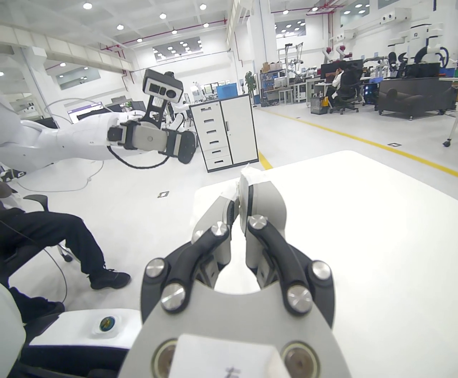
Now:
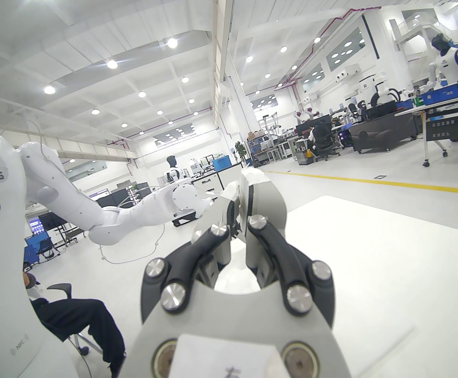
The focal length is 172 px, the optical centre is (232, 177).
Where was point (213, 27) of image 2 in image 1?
out of view
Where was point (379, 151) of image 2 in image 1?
[401, 117]
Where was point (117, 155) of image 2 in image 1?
[112, 65]
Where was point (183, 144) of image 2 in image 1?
[187, 63]
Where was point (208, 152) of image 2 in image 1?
[214, 78]
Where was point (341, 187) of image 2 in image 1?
[350, 146]
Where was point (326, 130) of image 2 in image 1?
[355, 77]
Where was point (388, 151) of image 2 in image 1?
[410, 119]
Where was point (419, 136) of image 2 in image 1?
[448, 113]
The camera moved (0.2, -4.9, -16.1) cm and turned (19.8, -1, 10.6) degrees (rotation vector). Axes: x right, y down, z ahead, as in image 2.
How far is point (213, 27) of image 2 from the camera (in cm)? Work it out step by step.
In image 1: out of view, so can't triangulate
Depth by eye ≈ 309.7 cm
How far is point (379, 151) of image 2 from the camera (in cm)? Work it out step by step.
In image 1: (401, 117)
Lens distortion: too large to triangulate
Depth by eye ≈ 318.1 cm
